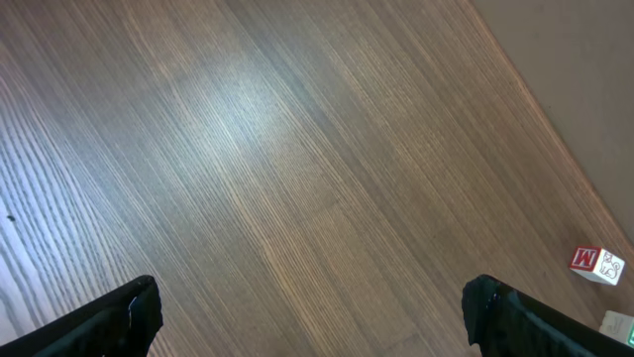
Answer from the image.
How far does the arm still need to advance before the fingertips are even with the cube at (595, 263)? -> Looks like 8.0 in.
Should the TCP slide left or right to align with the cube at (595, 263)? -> It's right for the cube at (595, 263).
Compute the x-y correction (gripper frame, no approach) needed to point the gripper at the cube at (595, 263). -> Move the gripper 12.0 in to the right and 6.4 in down.
